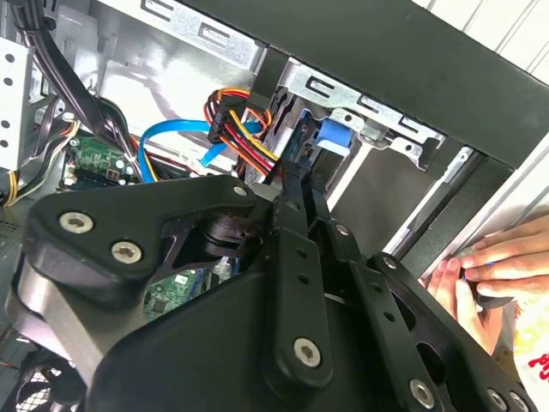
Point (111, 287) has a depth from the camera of 65 millimetres.
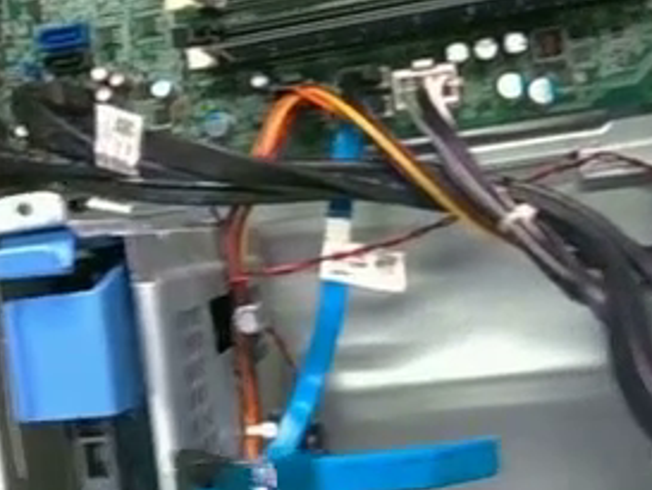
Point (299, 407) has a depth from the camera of 276 millimetres.
